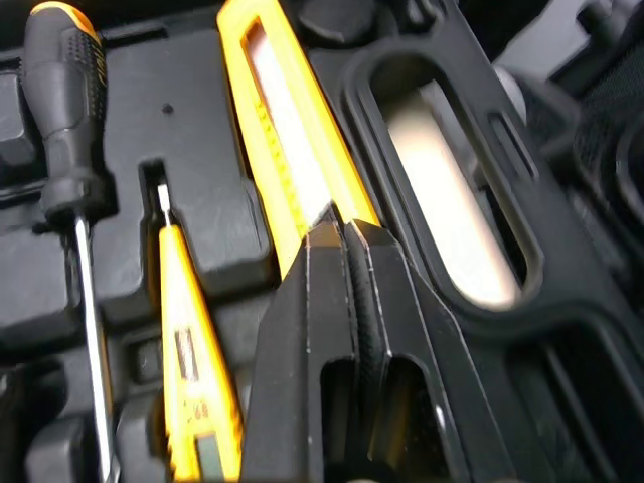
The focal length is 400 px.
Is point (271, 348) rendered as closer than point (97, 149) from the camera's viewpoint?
Yes

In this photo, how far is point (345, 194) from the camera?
0.11 metres

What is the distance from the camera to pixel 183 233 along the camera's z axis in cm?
12.1

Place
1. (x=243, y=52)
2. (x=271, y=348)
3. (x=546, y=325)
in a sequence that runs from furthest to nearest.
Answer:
(x=243, y=52) → (x=546, y=325) → (x=271, y=348)

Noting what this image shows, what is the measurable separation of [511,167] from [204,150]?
0.10 metres

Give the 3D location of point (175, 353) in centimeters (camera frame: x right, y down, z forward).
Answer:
(-3.9, 3.0, 10.5)

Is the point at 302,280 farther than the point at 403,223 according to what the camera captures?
No

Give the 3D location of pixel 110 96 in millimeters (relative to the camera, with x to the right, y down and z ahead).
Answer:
(-75, -51, 141)

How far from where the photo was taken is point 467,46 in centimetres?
14.2

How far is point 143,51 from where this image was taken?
0.15m

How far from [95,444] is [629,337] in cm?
14.3

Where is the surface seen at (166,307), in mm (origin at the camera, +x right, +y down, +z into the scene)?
(-43, 19, 111)

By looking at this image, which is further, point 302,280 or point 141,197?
point 141,197

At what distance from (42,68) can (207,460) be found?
0.455 ft

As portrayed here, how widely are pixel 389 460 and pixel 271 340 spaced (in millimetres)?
28

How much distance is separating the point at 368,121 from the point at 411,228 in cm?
3.9

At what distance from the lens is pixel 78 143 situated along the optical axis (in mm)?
130

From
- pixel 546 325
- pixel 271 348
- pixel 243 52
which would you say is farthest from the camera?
pixel 243 52

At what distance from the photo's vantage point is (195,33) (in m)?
0.15

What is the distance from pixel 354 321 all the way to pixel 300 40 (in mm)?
127

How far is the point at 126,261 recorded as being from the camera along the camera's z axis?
4.49 inches

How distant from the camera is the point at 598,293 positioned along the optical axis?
0.358 feet

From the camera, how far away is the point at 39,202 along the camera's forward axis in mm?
130
